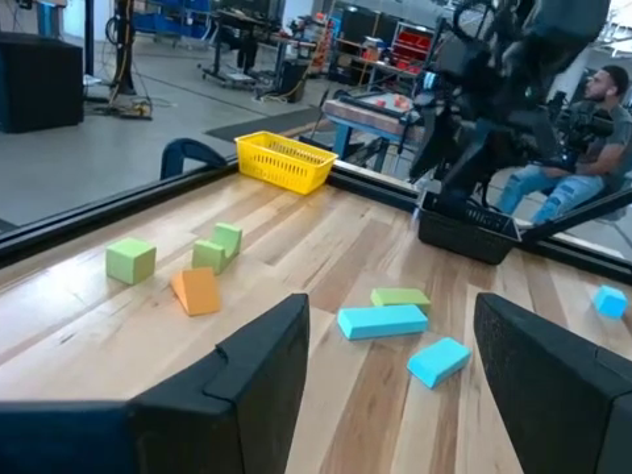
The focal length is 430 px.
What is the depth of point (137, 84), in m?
4.218
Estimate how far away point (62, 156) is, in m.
2.681
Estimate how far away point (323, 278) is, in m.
0.481
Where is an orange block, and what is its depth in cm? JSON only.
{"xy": [194, 282], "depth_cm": 38.1}
